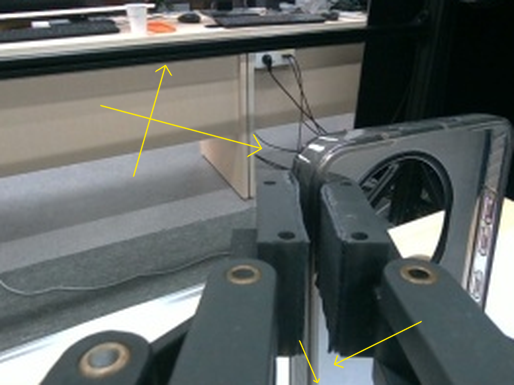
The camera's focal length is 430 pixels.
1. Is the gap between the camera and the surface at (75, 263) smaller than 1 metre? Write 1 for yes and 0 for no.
0
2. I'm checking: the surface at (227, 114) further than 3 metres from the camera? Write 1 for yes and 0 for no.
0
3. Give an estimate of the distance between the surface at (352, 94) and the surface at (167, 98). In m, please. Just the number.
0.81
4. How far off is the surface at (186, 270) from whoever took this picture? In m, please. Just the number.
1.53
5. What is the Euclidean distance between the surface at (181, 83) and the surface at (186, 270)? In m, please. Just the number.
0.68
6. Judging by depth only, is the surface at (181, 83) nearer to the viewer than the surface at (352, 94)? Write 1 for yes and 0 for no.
1
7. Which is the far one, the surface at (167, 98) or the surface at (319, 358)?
surface at (167, 98)
